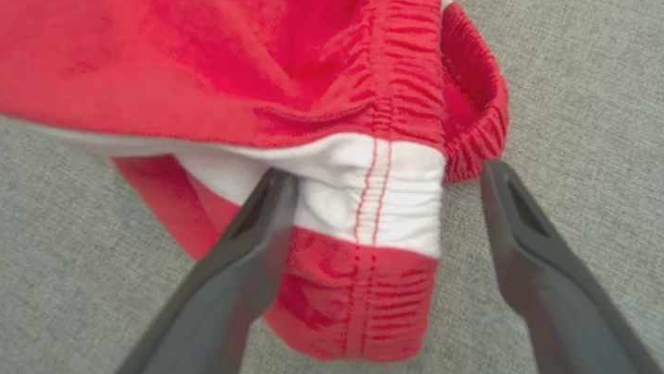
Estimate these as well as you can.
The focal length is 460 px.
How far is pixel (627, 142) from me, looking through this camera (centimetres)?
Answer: Approximately 14.8 cm.
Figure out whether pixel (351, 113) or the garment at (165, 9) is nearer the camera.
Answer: Going with pixel (351, 113).
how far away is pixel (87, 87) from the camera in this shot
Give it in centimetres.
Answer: Estimated at 10.6 cm.
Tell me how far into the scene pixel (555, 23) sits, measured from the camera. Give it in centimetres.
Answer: Roughly 16.5 cm.
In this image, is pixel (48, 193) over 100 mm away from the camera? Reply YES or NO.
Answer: YES
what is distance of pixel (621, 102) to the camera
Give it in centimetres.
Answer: Approximately 15.3 cm.
